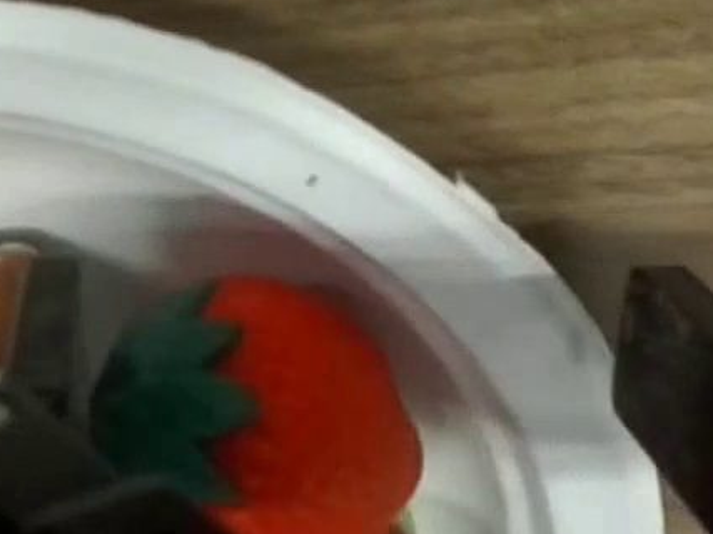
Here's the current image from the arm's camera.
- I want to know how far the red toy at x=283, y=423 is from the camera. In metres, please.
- 0.164 m
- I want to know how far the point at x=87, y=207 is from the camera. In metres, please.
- 0.174 m
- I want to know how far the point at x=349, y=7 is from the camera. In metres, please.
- 0.166 m
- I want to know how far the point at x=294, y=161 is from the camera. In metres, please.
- 0.152 m
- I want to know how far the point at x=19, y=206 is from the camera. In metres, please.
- 0.173 m
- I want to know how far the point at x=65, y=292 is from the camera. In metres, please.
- 0.145 m
